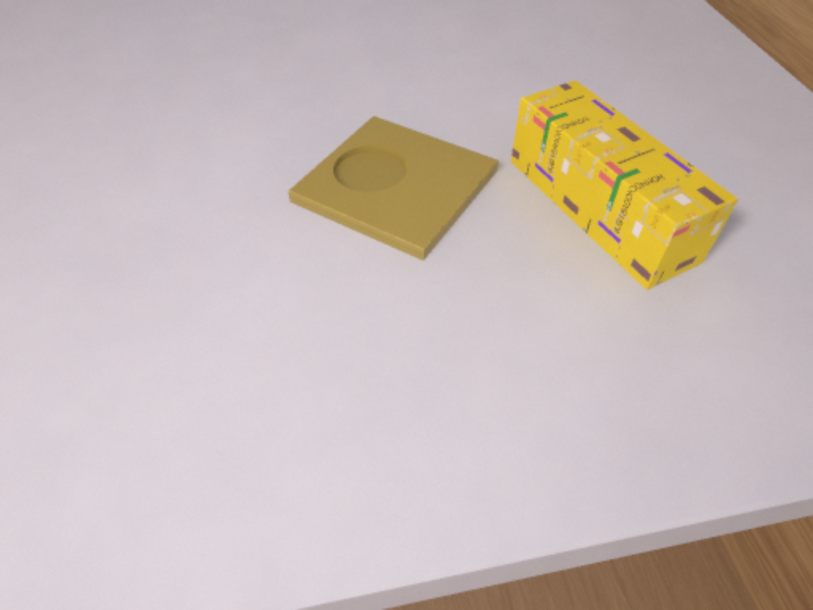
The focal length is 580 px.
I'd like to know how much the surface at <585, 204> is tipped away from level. 90 degrees
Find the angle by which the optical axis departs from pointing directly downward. 39 degrees
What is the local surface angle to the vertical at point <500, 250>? 90 degrees
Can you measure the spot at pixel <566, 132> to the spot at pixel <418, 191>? 78 mm
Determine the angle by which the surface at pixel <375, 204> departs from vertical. 90 degrees
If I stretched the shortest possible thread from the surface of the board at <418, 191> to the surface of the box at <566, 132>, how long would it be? 11 mm
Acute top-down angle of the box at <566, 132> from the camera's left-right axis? 62 degrees
